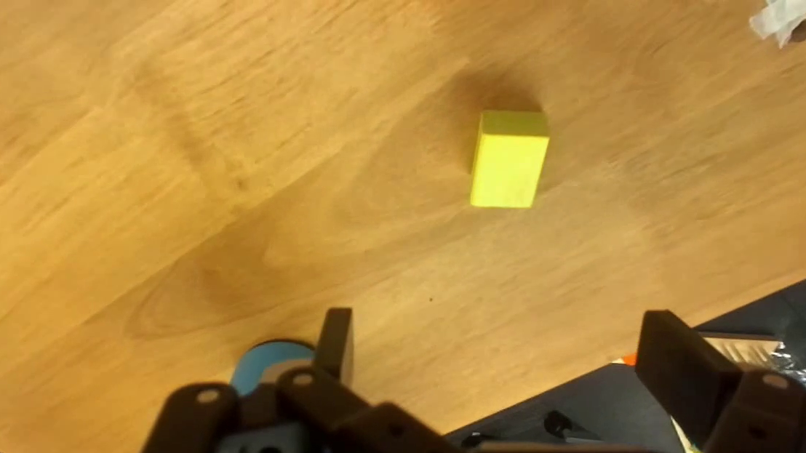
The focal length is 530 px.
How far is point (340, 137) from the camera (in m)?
0.245
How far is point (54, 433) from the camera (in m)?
0.367
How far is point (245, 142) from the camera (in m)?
0.244
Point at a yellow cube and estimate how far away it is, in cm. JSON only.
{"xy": [512, 144], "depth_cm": 22.1}
